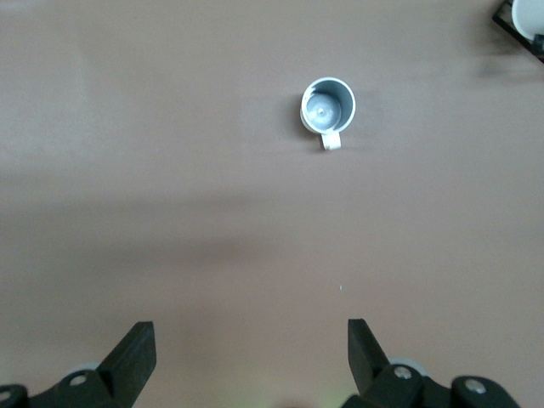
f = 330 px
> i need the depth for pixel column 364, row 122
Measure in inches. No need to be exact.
about 23 in
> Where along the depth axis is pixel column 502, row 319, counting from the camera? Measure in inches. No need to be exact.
about 26 in
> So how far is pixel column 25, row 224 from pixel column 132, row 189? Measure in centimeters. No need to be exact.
about 23 cm
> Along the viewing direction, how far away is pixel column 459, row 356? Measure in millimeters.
about 665 mm
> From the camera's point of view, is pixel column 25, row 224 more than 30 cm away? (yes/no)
yes
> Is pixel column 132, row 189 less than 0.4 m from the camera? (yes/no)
no
